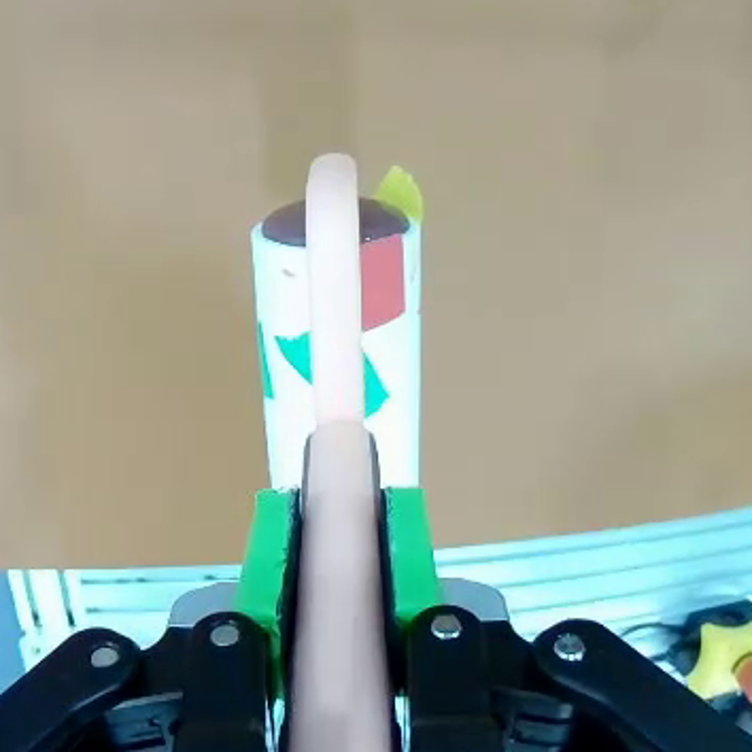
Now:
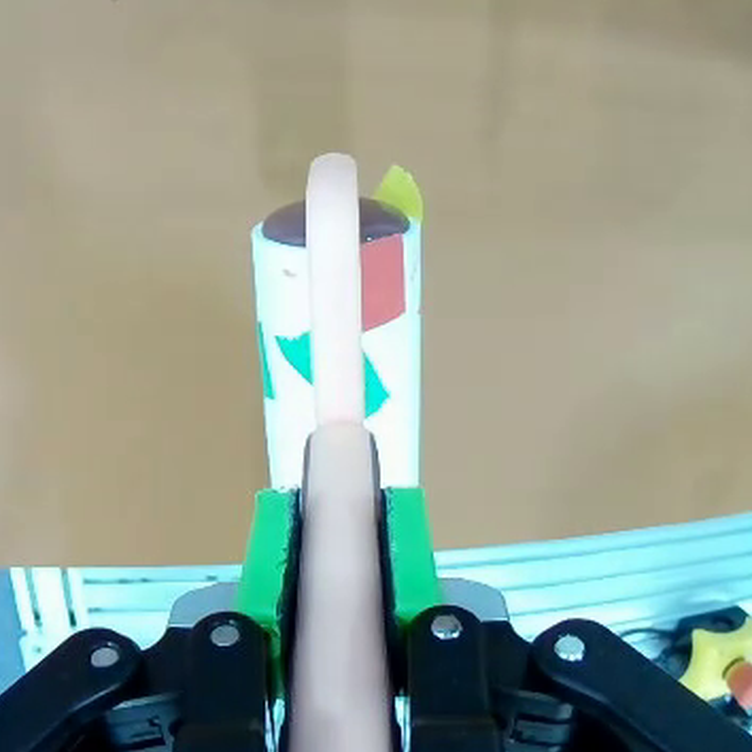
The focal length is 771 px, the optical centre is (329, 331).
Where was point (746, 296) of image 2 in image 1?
[750, 285]
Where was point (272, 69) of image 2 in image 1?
[256, 63]
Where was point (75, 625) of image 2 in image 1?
[74, 625]
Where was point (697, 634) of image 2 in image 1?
[706, 628]
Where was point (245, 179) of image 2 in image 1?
[231, 176]
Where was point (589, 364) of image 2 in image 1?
[588, 357]
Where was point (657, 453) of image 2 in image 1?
[660, 447]
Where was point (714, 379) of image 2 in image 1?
[718, 371]
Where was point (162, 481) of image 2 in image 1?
[155, 482]
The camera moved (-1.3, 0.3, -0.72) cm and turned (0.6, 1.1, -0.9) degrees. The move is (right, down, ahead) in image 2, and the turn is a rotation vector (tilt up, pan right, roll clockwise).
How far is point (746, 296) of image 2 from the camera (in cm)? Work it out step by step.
Match in image 1: (750, 285)
Lens distortion: too large to triangulate
Estimated depth ≈ 46.7 cm
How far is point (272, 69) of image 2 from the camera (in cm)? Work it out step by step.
Match in image 1: (256, 63)
Lens distortion: too large to triangulate
Estimated depth ≈ 38.7 cm
